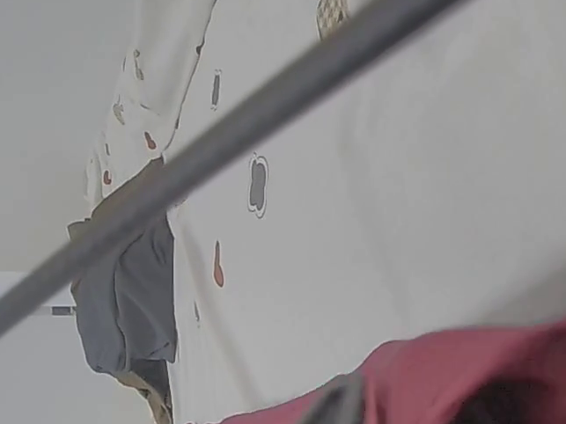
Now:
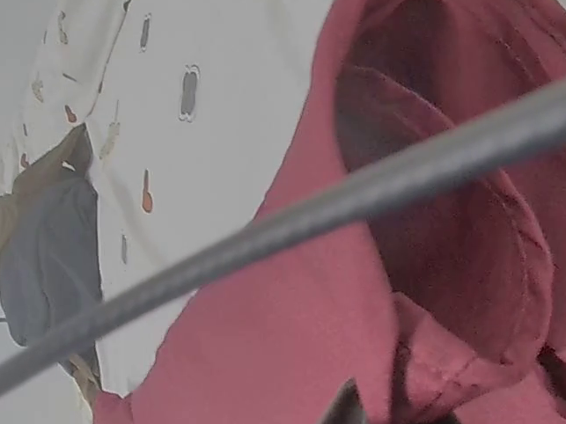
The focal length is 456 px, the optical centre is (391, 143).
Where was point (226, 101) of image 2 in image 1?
[295, 220]
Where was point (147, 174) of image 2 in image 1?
[218, 246]
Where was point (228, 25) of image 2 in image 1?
[296, 130]
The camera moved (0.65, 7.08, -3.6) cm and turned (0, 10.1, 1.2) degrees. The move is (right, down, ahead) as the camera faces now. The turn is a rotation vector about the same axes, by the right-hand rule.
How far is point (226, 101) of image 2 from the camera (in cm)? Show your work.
Match in image 1: (295, 220)
Lens distortion: small
Corrected for the turn = (295, 220) rotated by (0, -10.1, -1.2) degrees = (209, 227)
Disparity in y = 227 - 101 = 126 px
Pixels from centre = 227 - 143 = 84 px
Depth = (focal length * move down - pixels from centre * move ahead) / disparity = (456 * 7.08 - 84 * (-3.6)) / 126 = (3228.48 - (-302.4)) / 126 = 3530.88 / 126 = 28.0 cm
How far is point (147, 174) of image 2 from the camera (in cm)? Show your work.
Match in image 1: (218, 246)
Lens distortion: too large to triangulate
Depth ≈ 41.0 cm
